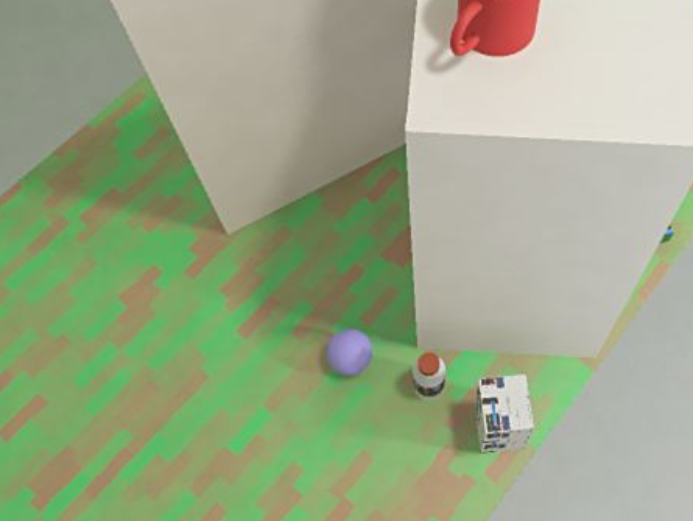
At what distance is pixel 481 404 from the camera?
1.078 metres

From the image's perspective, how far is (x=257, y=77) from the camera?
1081 millimetres

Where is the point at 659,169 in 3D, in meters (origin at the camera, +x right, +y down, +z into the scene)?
(0.286, -0.083, 0.729)

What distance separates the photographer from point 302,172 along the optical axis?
1.316m

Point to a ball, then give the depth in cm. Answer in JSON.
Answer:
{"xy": [349, 351], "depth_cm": 118.9}

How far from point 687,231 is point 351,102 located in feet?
1.896

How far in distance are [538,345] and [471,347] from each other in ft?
0.327

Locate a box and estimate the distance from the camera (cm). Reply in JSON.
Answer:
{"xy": [503, 414], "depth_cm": 106.9}

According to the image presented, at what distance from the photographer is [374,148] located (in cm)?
136.4

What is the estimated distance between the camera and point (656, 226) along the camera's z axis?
2.715ft

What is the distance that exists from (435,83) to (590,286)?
37.4 centimetres

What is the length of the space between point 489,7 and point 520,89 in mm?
81

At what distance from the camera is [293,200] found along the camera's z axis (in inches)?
53.97

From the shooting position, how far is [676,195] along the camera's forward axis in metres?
0.767

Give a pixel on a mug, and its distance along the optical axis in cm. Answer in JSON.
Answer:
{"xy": [491, 14], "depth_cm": 70.0}

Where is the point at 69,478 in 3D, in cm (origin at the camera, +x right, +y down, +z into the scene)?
(-38.2, 30.2, 122.1)

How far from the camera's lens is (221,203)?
1277 mm
